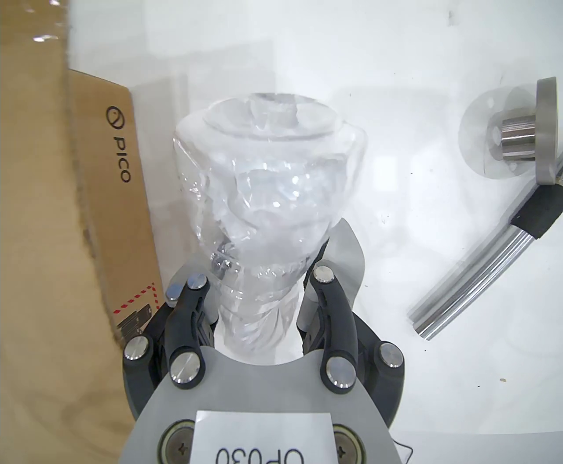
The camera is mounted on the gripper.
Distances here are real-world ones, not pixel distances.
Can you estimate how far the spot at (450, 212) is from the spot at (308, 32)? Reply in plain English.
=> Going straight from the spot at (308, 32) to the spot at (450, 212) covers 0.156 m.
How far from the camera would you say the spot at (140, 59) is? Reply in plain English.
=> The z-distance from the camera to the spot at (140, 59) is 0.177 m.
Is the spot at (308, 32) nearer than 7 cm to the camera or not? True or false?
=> false
